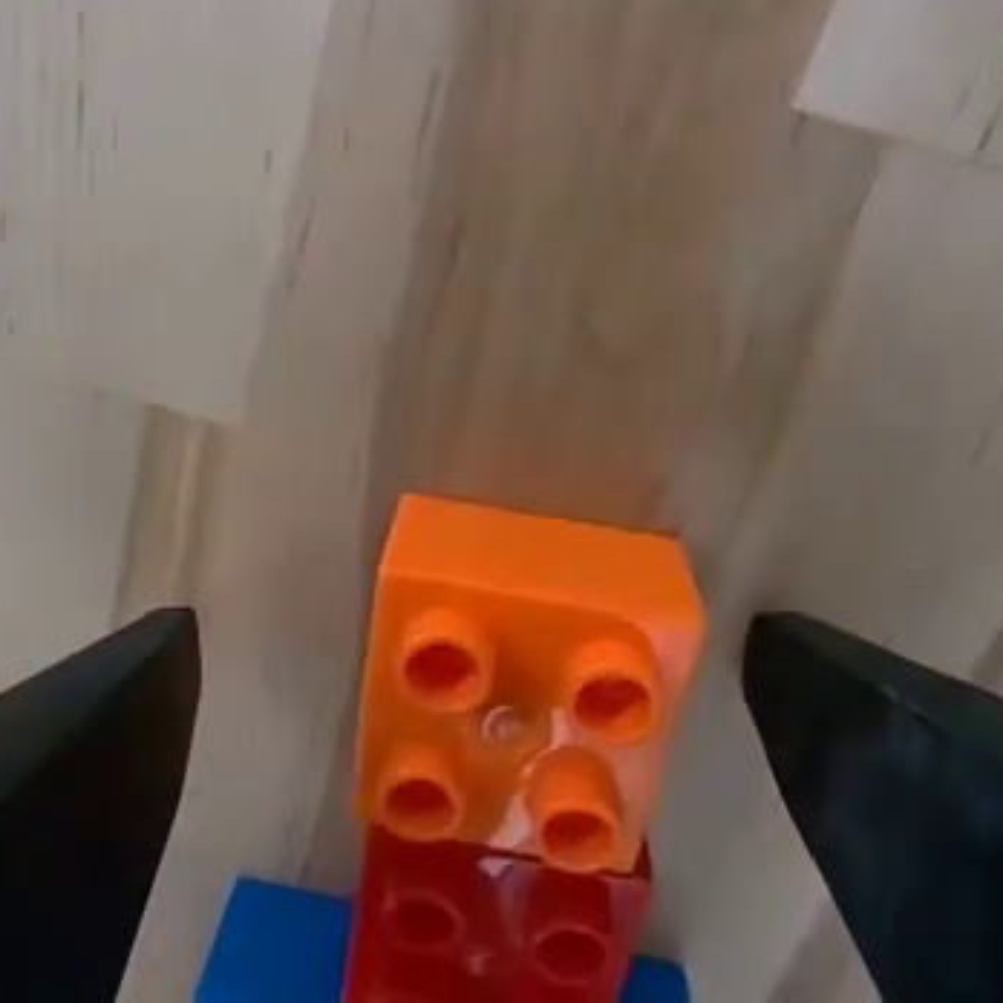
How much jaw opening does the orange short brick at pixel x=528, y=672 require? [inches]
1.1 in
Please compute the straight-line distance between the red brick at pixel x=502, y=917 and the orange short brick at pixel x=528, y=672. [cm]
3.1 cm
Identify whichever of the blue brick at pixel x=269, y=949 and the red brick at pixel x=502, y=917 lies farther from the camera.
the blue brick
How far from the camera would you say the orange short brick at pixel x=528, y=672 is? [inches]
3.5 in
